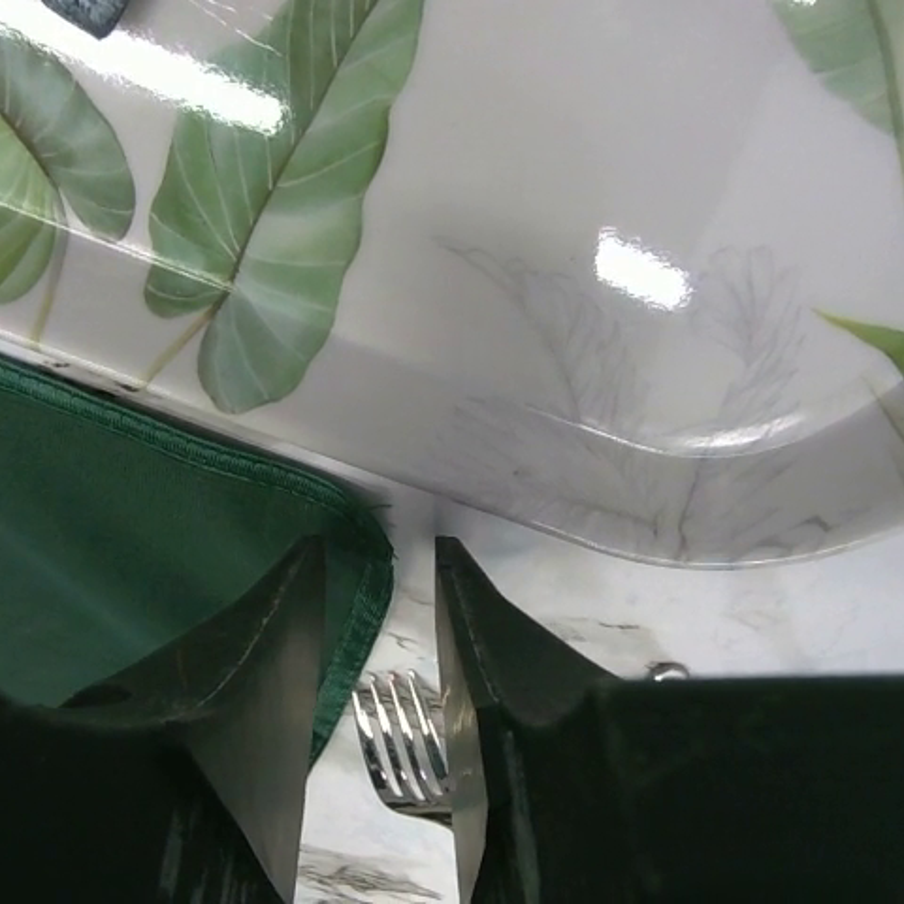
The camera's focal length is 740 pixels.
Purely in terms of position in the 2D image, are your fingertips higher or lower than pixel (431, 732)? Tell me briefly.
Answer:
The fingertips are higher in the 2D image.
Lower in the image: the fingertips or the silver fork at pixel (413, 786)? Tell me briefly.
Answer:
In the image, the silver fork at pixel (413, 786) appears lower than the fingertips.
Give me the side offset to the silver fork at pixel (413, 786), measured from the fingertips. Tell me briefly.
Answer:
Estimate: 0.007m right.
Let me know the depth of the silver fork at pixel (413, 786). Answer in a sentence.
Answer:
The silver fork at pixel (413, 786) sits about 0.199m away.
